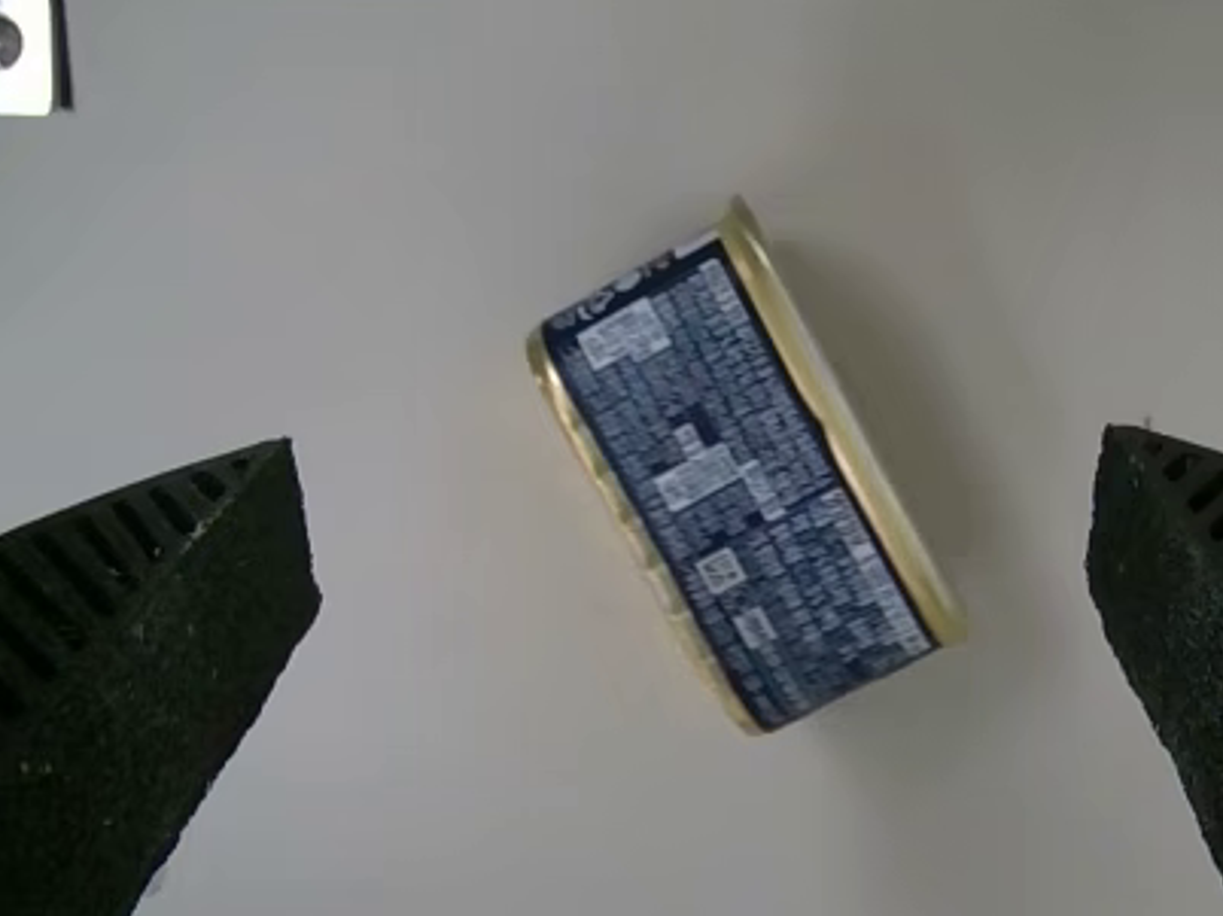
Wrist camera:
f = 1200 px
Could you tell me the width of the can? (Unit: millimeters)
49mm
What would a ruler say the can is, lengthwise? (Unit: millimeters)
91mm
